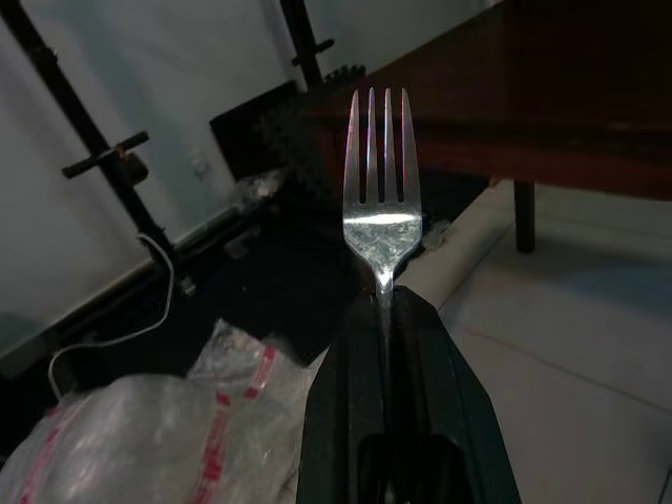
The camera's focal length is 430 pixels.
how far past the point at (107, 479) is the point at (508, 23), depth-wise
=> 0.160m more distance.
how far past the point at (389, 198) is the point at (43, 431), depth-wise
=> 0.726m more distance.
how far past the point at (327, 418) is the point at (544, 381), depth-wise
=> 0.866m more distance.
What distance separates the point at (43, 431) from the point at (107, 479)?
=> Approximately 0.267m.
